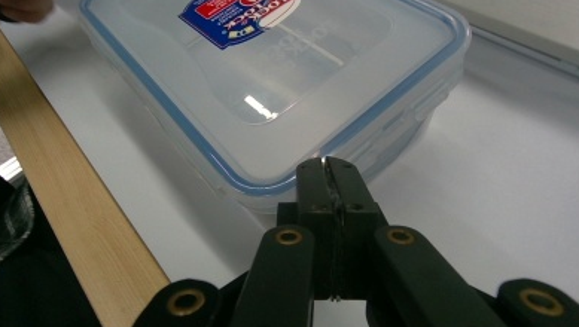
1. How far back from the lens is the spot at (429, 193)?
Roughly 6.7in from the viewpoint.
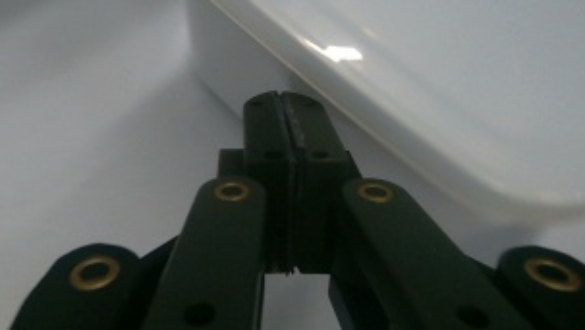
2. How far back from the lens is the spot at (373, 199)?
Roughly 3.1in from the viewpoint.
